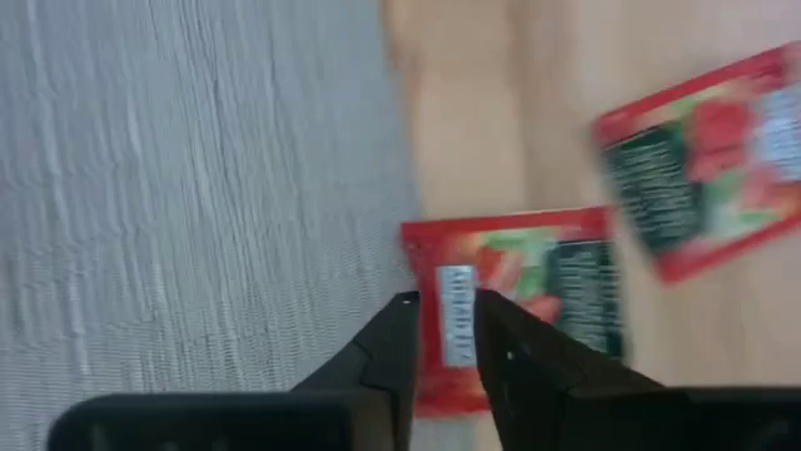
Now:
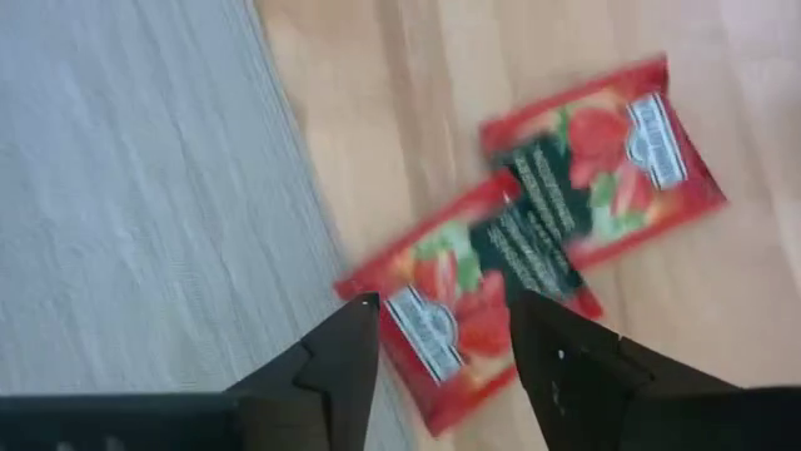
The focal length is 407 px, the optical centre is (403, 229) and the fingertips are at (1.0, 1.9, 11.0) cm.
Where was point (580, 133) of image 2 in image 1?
[702, 124]
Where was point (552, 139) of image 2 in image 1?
[673, 132]
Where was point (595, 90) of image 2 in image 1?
[723, 79]
